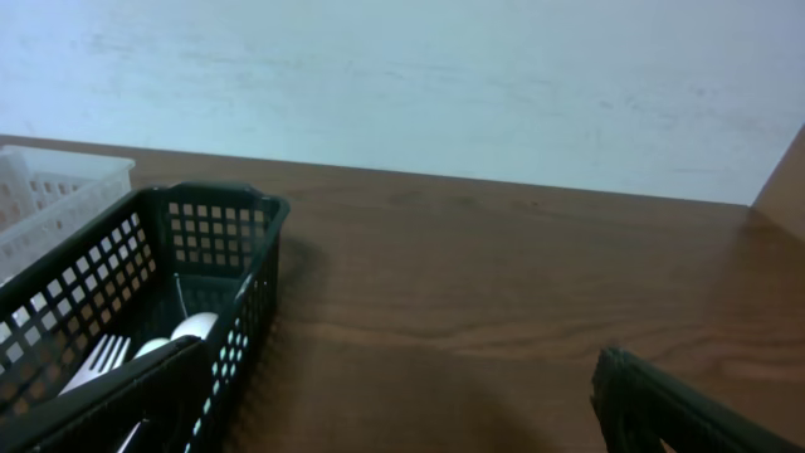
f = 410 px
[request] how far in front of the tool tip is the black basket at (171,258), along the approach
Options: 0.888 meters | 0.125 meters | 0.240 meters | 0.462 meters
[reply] 0.240 meters
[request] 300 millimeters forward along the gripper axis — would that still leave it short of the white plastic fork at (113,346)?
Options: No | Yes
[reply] No
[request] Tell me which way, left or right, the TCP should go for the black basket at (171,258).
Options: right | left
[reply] left
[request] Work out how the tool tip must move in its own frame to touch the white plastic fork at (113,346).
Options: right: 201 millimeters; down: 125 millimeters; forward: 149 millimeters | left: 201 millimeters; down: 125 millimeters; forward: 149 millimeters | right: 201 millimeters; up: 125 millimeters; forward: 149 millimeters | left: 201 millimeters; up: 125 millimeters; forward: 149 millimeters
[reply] left: 201 millimeters; down: 125 millimeters; forward: 149 millimeters
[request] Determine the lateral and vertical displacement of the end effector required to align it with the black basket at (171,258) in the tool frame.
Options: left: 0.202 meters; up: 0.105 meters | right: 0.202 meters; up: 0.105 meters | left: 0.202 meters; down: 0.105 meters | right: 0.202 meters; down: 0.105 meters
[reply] left: 0.202 meters; down: 0.105 meters
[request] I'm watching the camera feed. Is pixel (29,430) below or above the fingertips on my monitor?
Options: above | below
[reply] below
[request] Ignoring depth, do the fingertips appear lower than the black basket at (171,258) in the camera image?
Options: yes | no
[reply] yes
